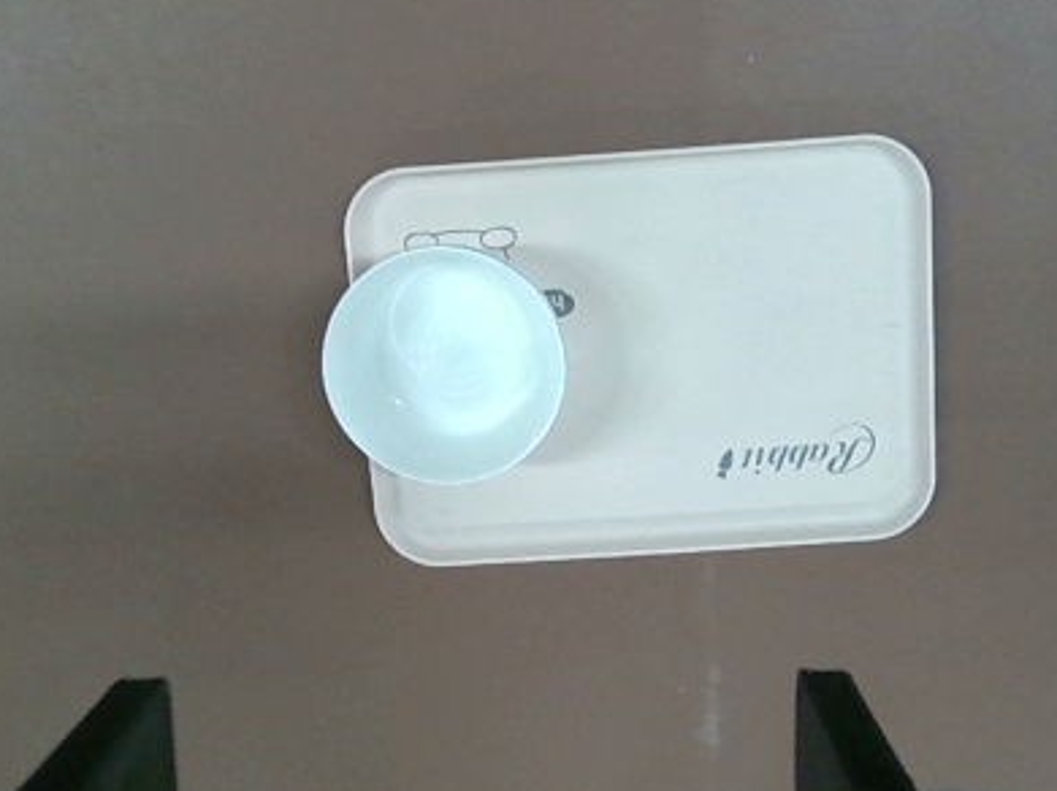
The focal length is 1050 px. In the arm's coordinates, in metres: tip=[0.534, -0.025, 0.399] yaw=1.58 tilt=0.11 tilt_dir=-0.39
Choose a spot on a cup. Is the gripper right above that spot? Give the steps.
Cup: at (443, 339)
Spot straight below the gripper: (568, 272)
Offset right in the picture ~ -0.065 m
Offset up in the picture ~ -0.031 m
Picture right, in the arm's axes = (cos(yaw), sin(yaw)) = (cos(1.58), sin(1.58)) = (-0.009, 1.000)
Picture up, in the arm's axes = (-sin(yaw), cos(yaw)) = (-1.000, -0.009)
Move = offset right * picture right + offset up * picture up = -0.065 * (-0.009, 1.000) + (-0.031) * (-1.000, -0.009) = (0.032, -0.065) m
Target = tip + move = (0.534, -0.025) + (0.032, -0.065) = (0.566, -0.090) m
Length of the move = sqrt(0.032**2 + (-0.065)**2) = 0.072 m
Lined up (within 0.02 m)? 0.072 >= 0.02, so no
